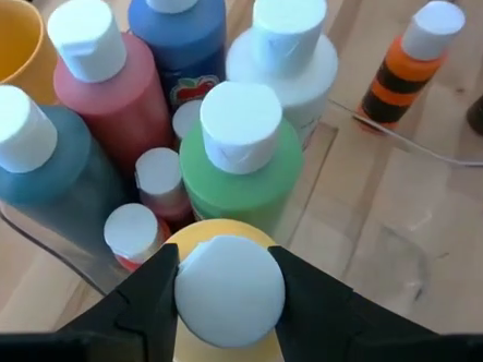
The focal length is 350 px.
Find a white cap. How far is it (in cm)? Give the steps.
Pixel: (84, 33)
Edges: (59, 52), (116, 28)
Size in the image = √((116 − 59)² + (52 − 28)²) = 62 px
Real size ≈ 2.4 cm
Distance = focal length × real size ÷ size in the image = 350 × 2.4 ÷ 62 = 13.5 cm
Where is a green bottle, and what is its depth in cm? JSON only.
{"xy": [242, 156], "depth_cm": 11.7}
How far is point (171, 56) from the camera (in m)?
0.173
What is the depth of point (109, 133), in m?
0.166
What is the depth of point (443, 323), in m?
0.235
